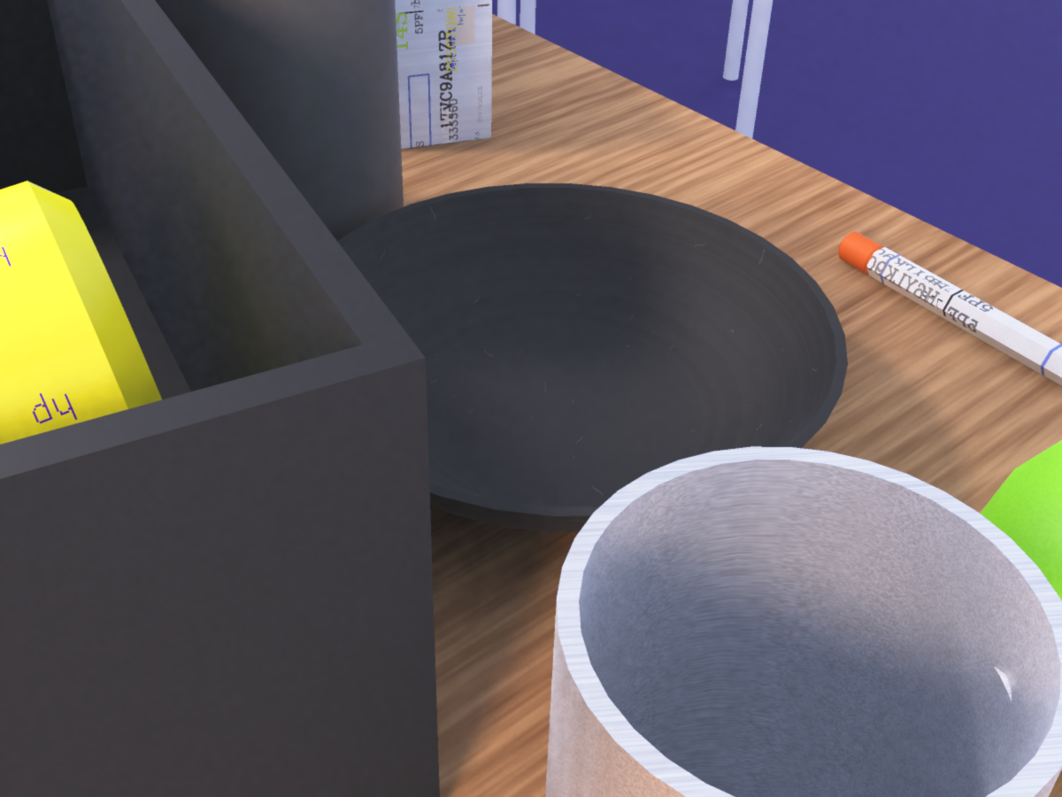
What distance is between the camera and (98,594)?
0.615 ft

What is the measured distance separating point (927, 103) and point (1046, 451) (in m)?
2.161

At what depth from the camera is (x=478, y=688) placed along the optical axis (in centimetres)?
29.2

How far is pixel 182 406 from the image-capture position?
18.1 centimetres

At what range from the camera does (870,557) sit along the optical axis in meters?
0.201

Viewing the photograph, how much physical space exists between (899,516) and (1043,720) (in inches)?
1.49

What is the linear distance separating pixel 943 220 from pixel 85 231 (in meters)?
1.888

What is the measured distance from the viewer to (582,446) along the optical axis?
0.354 meters

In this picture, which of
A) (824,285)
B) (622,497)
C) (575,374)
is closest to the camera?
(622,497)

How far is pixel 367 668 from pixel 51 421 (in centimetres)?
6.9

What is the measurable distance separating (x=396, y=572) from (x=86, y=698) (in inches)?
2.08

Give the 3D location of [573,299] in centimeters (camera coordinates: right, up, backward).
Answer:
(1.4, 3.1, -40.4)

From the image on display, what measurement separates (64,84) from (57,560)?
303 mm

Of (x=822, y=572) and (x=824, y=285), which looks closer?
(x=822, y=572)

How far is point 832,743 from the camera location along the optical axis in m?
0.229

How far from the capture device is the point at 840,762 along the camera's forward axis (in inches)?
9.07

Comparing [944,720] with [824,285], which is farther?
[824,285]

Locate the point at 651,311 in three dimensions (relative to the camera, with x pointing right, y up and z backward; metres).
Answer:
(0.038, 0.027, -0.398)

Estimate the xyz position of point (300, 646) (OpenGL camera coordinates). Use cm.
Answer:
(-3.9, -4.2, -21.5)

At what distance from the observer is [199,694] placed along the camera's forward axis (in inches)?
8.27

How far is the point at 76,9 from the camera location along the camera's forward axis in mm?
365

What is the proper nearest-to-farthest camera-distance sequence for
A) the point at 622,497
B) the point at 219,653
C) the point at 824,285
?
the point at 622,497 → the point at 219,653 → the point at 824,285
